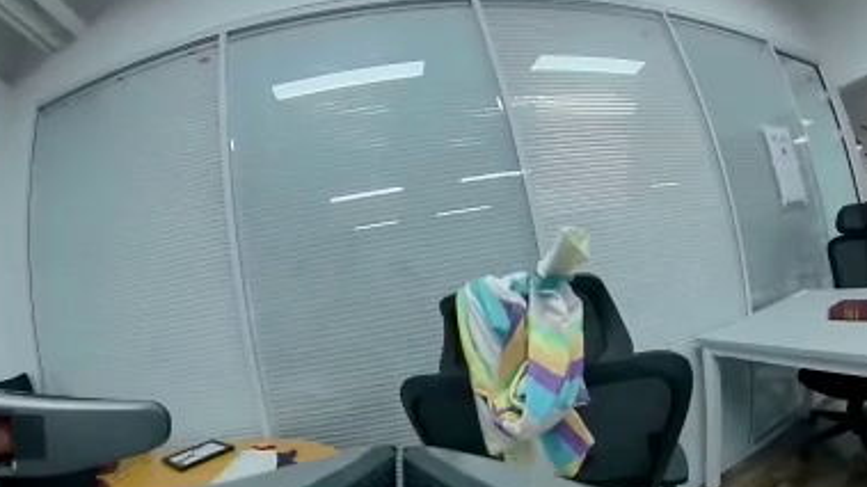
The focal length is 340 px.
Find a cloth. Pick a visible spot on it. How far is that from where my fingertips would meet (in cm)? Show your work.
Where the fingertips would meet: pixel (386, 427), depth ≈ 10.7 cm
Cloth: pixel (522, 323), depth ≈ 44.3 cm
Forward = object depth - fingertip depth = 44.3 - 10.7 = 33.6 cm
Right of the fingertips ≈ 15.9 cm
Down from the fingertips ≈ 2.5 cm
Distance = √(forward² + right² + down²) = √(33.6² + 15.9² + 2.5²) = 37.3 cm
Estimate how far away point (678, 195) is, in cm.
122.2
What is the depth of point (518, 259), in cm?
116.3
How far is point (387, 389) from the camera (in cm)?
110.4
